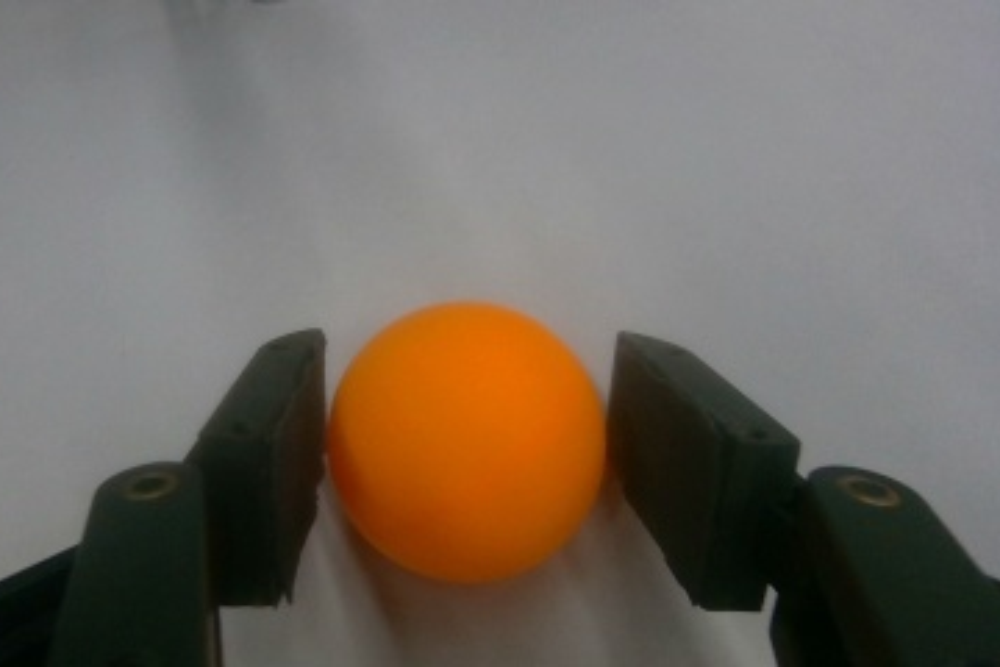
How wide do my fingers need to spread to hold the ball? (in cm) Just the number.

3.5

